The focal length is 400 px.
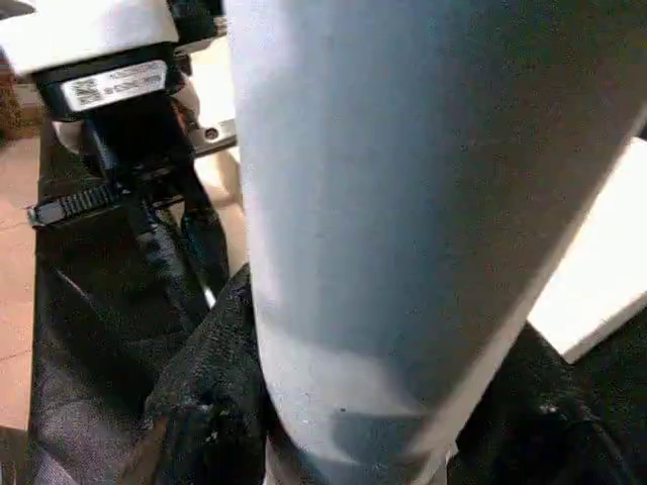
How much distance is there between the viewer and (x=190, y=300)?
18.0 centimetres

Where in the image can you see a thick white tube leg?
[375,221]

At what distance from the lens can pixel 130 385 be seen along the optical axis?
165mm

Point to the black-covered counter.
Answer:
(70, 334)

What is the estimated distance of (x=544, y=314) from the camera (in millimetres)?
166
